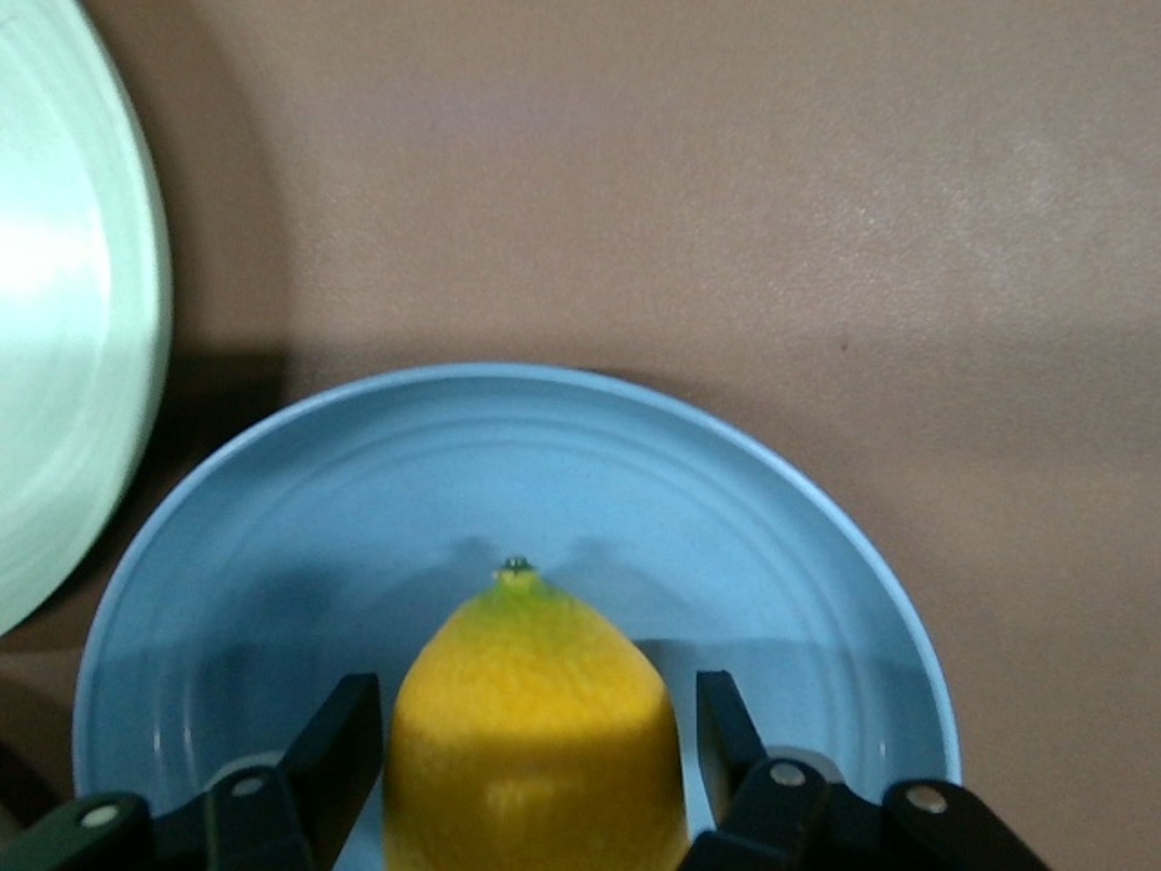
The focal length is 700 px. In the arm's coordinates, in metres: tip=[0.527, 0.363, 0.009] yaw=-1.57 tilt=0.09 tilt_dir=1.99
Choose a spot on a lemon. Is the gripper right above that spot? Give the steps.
Lemon: at (537, 726)
Going straight down, the gripper lands at: (538, 694)
Offset right in the picture ≈ 0.007 m
Offset up in the picture ≈ 0.017 m, after correcting for the viewing angle (in raw pixels, the point is below the landing spot)
Picture right, in the arm's axes = (cos(yaw), sin(yaw)) = (cos(-1.57), sin(-1.57)) = (0.001, -1.000)
Picture up, in the arm's axes = (-sin(yaw), cos(yaw)) = (1.000, 0.001)
Move = offset right × picture right + offset up × picture up = 0.007 × (0.001, -1.000) + 0.017 × (1.000, 0.001) = (0.017, -0.007) m
Target = tip + move = (0.527, 0.363) + (0.017, -0.007) = (0.544, 0.356) m
Length of the move = √(0.017² + (-0.007)²) = 0.018 m
Lined up (within 0.02 m)? 0.018 < 0.02, so yes
